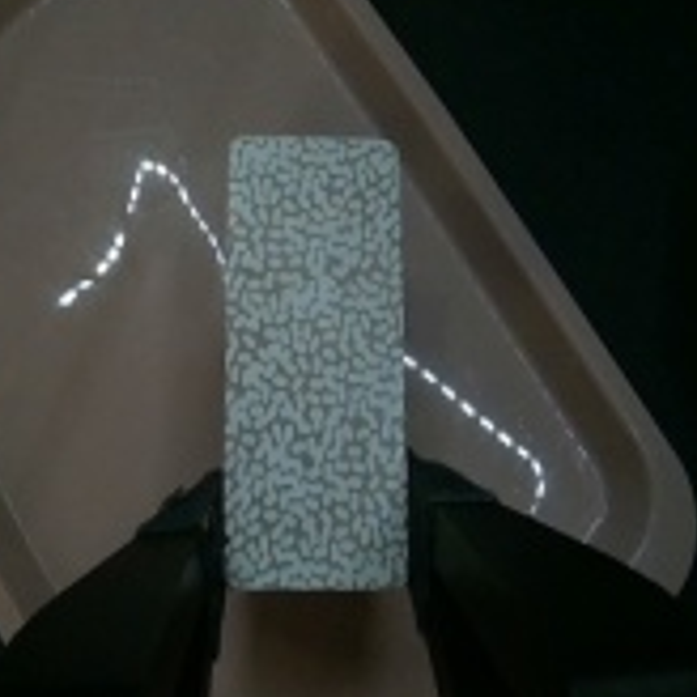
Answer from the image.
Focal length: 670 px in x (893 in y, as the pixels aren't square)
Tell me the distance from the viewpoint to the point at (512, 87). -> Roughly 18.3 cm from the viewpoint.
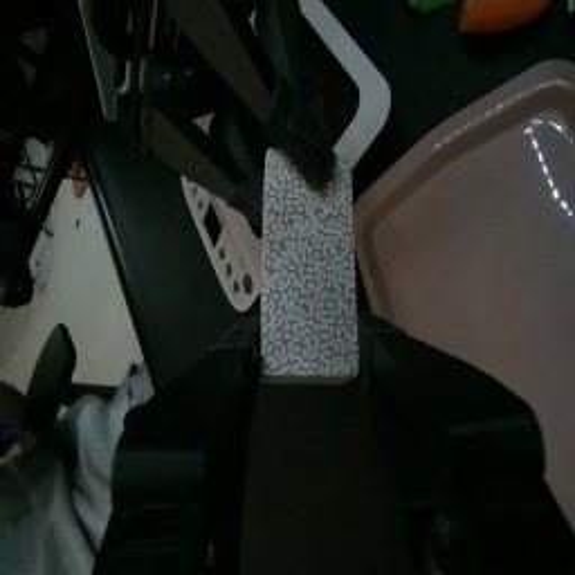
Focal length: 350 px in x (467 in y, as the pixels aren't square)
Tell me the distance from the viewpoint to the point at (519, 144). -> Roughly 19.7 cm from the viewpoint.
